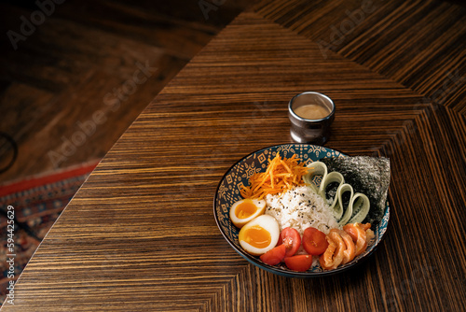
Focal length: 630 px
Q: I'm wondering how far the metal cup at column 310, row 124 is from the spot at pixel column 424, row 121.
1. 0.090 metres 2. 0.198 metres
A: 2
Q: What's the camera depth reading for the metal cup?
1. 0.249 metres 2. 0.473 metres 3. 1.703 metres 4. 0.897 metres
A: 4
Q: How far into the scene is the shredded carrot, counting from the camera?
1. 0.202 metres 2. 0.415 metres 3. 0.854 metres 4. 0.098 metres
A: 3
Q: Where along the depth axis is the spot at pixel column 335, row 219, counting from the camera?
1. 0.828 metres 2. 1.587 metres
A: 1
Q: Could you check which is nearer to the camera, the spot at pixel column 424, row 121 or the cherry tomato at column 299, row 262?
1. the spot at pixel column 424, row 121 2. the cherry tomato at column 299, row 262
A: 2
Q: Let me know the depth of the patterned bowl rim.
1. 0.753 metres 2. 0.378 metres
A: 1
